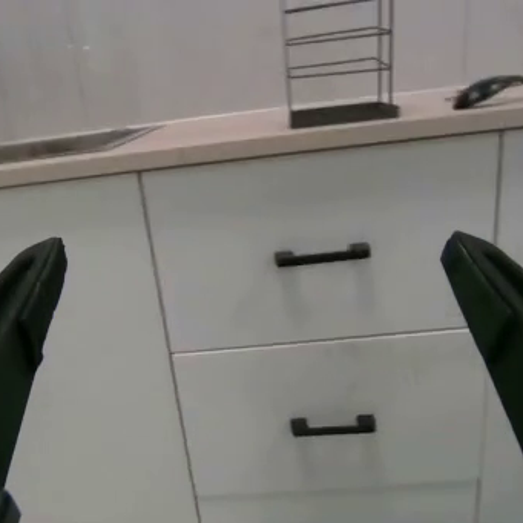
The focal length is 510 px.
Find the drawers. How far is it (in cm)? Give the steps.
Location: (322, 307)
Edge pixels: (320, 155), (339, 337)
Span in the image = sqrt((339 - 320)^2 + (337 - 155)^2) = 183 px
True span ≈ 20.7 cm
Distance from the camera = focal length * true span / span in the image = 510 * 20.7 / 183 = 57.7 cm
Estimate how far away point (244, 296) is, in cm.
57.4
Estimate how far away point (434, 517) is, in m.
0.67
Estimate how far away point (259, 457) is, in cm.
64.4
